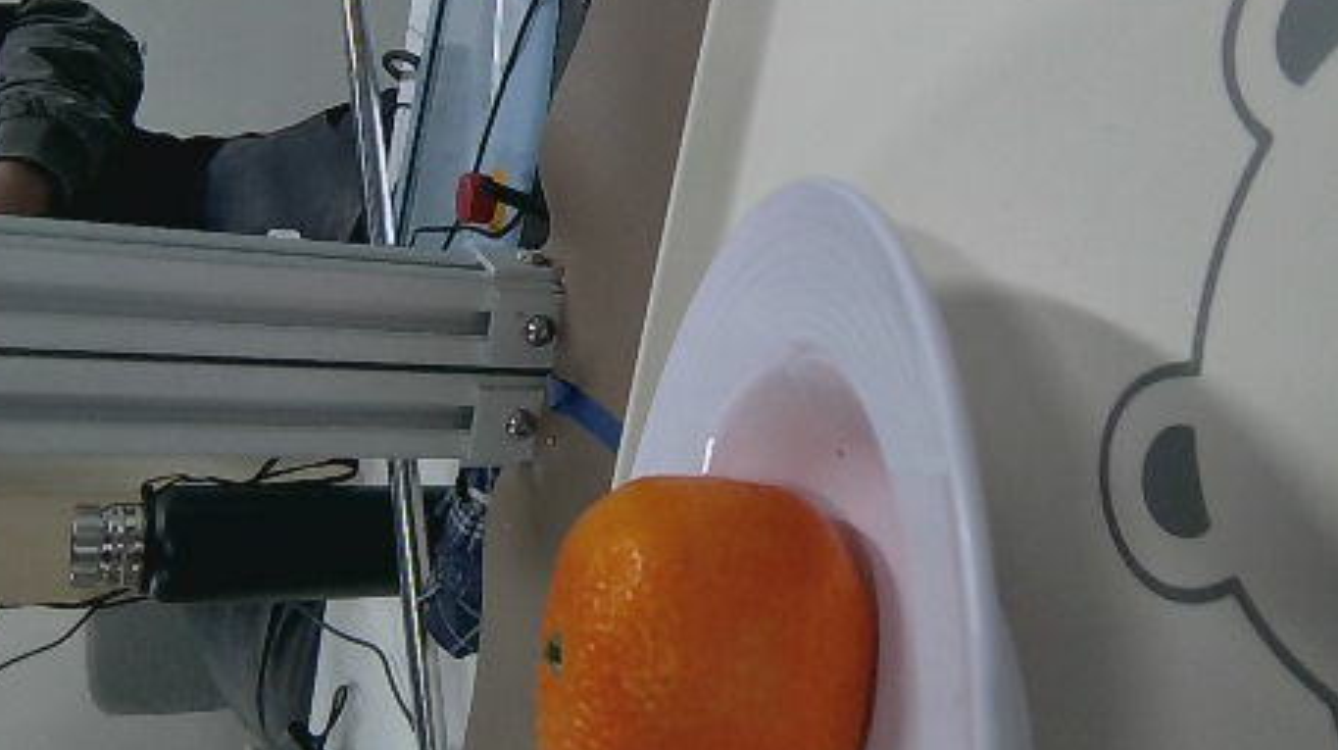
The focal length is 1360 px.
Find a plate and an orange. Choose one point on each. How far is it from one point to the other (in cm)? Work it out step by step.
Plate: at (807, 377), depth ≈ 24.7 cm
Orange: at (710, 619), depth ≈ 21.3 cm
Offset across the image ≈ 3.9 cm
Depth offset = 24.7 - 21.3 = 3.4 cm
Distance = sqrt(offset across the image^2 + depth offset^2) = sqrt(3.9^2 + 3.4^2) = 5.2 cm
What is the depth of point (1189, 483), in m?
0.196
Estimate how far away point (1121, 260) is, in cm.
21.0
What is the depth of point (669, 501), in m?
0.226
